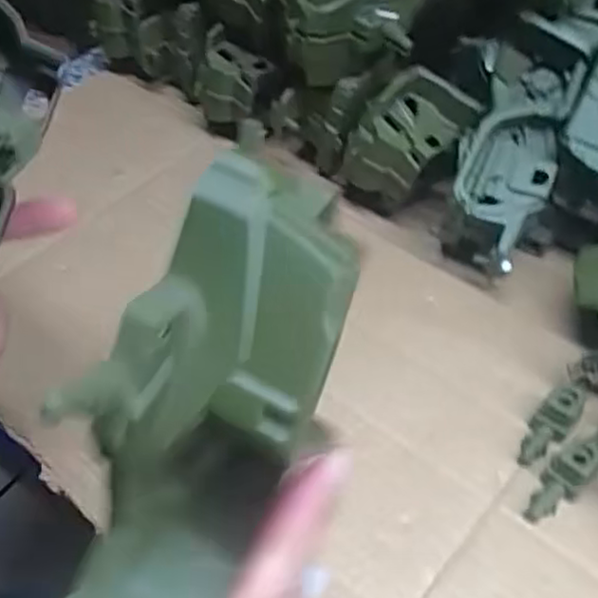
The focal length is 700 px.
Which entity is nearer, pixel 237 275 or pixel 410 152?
pixel 237 275

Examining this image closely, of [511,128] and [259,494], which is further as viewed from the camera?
[511,128]

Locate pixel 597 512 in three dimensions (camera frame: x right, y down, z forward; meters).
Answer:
(0.152, 0.110, 0.358)

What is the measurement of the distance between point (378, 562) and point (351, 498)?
1.37 inches

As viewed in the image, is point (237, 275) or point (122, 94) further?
point (122, 94)

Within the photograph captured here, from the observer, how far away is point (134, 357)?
136 mm

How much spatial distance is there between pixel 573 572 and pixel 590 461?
0.055m

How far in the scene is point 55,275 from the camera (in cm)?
44.1

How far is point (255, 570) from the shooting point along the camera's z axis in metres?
0.162

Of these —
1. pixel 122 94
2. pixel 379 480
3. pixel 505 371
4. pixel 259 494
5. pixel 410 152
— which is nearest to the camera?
pixel 259 494

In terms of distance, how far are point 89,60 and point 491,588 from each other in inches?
21.09

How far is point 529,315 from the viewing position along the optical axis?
43.8cm

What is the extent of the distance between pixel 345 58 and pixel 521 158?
0.411 feet

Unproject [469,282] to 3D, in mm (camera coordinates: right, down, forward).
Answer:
(108, -9, 458)

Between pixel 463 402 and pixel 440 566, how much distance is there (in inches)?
3.90

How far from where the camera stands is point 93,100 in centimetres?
59.3

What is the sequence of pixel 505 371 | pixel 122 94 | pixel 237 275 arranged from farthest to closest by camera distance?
pixel 122 94, pixel 505 371, pixel 237 275

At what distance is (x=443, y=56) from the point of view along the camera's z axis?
1.621ft

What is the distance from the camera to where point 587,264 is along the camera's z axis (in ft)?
1.372

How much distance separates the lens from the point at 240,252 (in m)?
0.140

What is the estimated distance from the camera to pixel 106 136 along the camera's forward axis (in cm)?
55.4

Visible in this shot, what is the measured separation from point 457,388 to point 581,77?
7.58 inches

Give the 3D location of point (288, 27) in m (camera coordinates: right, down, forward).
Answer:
(-0.008, -0.162, 0.439)
